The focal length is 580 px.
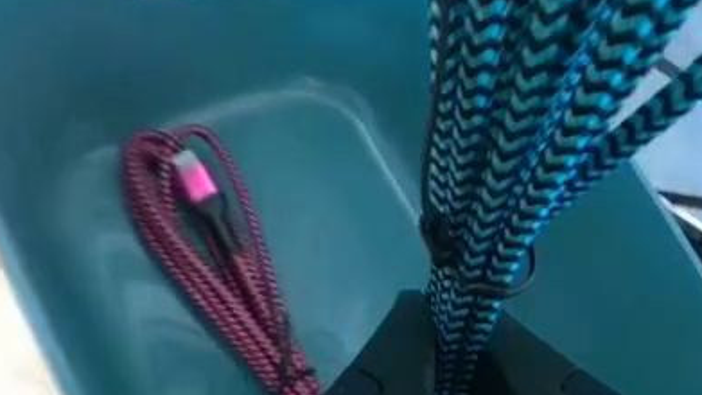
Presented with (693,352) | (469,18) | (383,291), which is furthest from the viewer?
(383,291)

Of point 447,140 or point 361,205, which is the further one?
point 361,205

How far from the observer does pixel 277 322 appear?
0.179 meters

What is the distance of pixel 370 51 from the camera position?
0.211 m

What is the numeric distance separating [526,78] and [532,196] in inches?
0.61

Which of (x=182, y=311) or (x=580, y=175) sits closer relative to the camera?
(x=580, y=175)

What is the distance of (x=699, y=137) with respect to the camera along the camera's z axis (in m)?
1.714

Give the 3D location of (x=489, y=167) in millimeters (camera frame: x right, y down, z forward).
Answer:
(17, -4, 71)

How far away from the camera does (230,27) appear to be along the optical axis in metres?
0.180

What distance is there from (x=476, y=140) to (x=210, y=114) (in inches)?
5.85

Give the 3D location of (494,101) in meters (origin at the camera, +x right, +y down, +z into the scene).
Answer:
(0.017, -0.011, 0.067)

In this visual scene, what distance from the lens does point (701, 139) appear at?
171.4 centimetres

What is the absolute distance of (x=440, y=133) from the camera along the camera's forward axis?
74 mm

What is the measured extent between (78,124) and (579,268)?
0.154 m

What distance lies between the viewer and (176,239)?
0.179 m

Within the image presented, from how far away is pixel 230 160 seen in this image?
19.8 cm

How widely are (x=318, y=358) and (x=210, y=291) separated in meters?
0.039

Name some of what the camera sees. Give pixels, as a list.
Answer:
- bundled teal-and-black braided cable (537, 90)
- red-and-black braided cable (221, 259)
